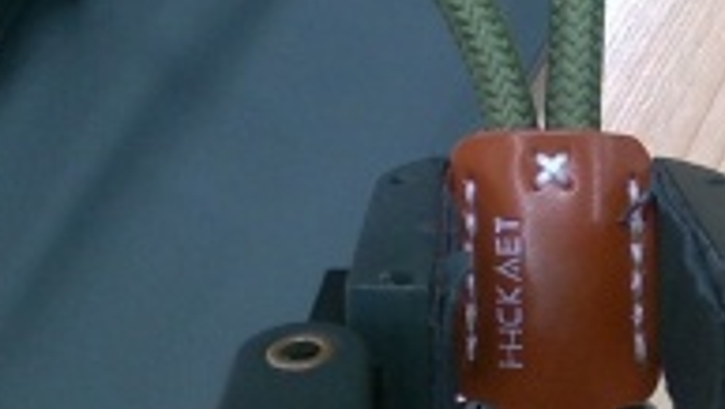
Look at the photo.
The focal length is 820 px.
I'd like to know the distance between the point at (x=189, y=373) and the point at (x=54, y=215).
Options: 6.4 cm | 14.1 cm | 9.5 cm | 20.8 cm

6.4 cm

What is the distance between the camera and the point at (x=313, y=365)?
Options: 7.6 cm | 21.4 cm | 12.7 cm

7.6 cm

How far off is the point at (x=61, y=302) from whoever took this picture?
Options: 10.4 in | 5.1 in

10.4 in

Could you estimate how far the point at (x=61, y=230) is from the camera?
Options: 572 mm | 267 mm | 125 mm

267 mm

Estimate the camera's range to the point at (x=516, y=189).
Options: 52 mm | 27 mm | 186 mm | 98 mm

98 mm

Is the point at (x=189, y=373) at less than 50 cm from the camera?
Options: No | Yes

Yes

